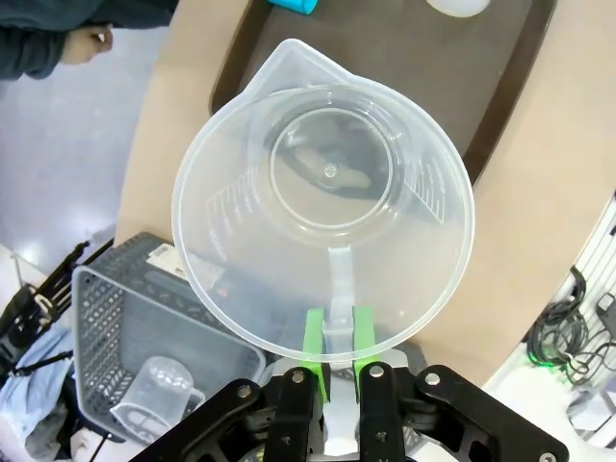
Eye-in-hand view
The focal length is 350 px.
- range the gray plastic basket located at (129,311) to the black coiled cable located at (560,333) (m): 0.801
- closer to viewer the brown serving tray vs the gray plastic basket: brown serving tray
